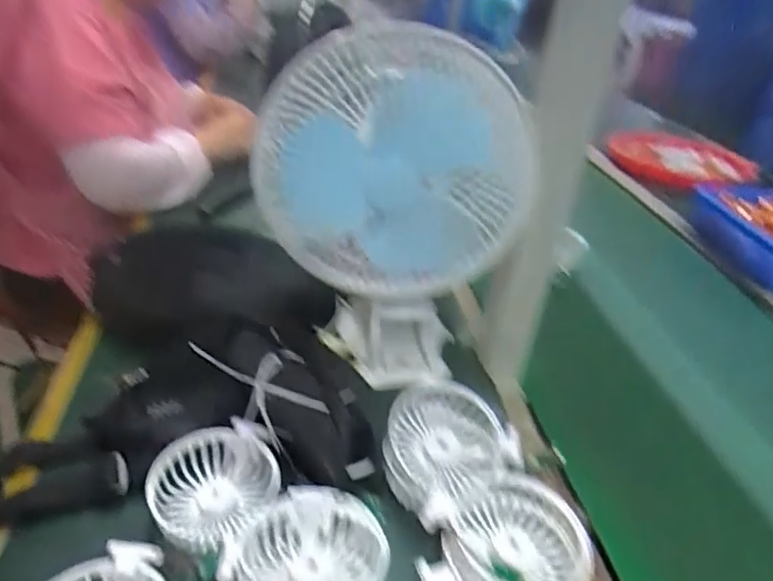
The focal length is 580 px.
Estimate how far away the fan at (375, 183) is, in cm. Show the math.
Edge pixels: (391, 20), (391, 389)
Actual span ≈ 32.8 cm
Span in pixels = 389 - 20 = 369 px
Distance = focal length × actual span / span in pixels = 580 × 32.8 / 369 = 51.6 cm
